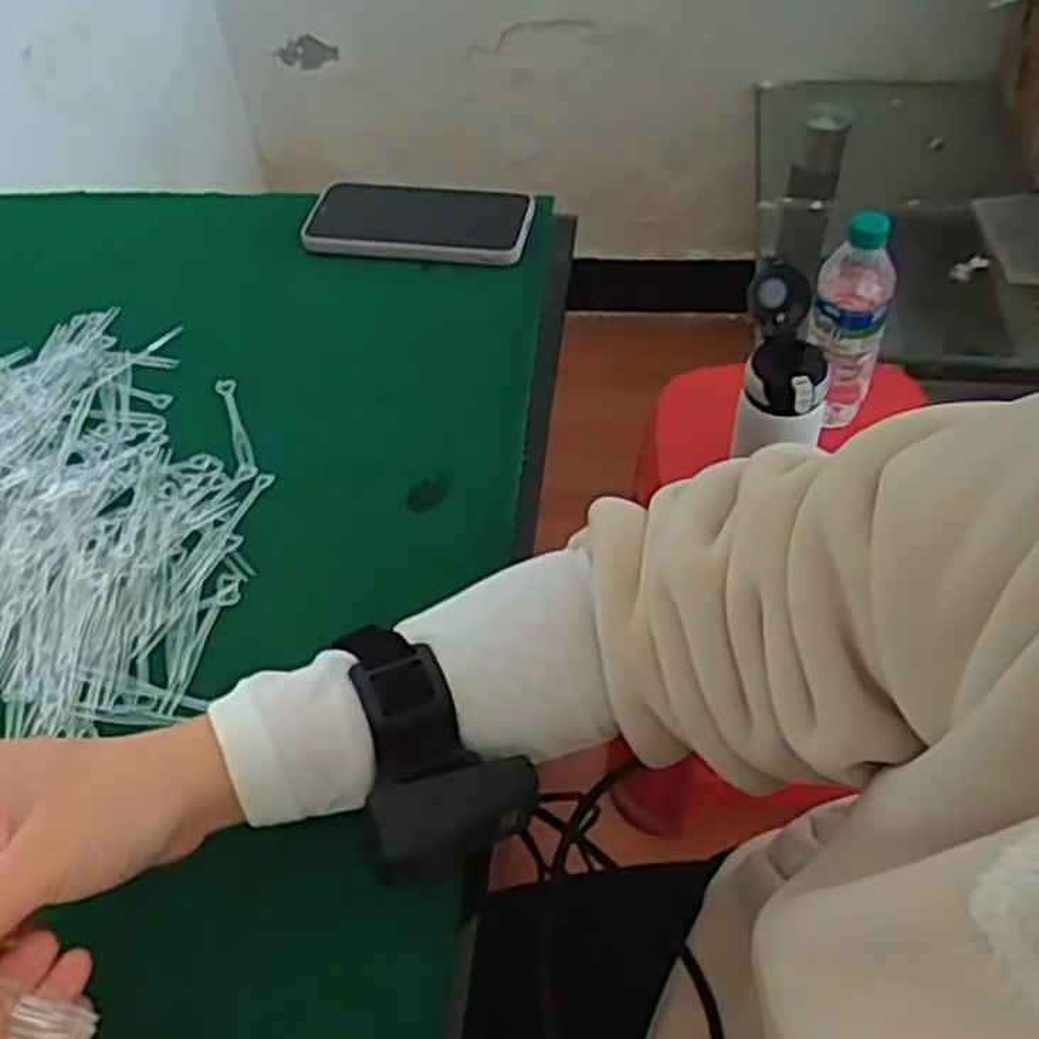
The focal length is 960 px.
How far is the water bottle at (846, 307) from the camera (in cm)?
86.8
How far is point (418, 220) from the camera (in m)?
0.686
